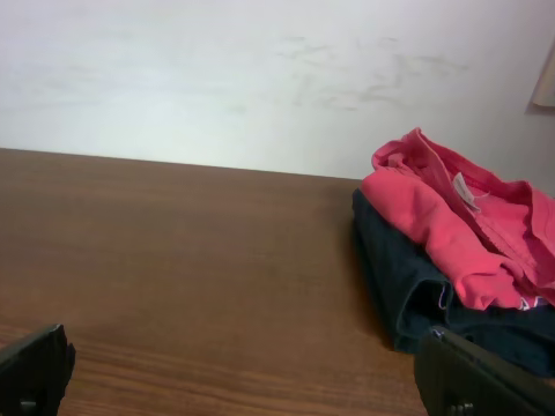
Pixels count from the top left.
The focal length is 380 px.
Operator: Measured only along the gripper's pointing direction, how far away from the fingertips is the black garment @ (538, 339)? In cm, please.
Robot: 15.6 centimetres.
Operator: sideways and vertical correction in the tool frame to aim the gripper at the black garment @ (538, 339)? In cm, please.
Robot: Right 23.5 centimetres / down 14.8 centimetres.
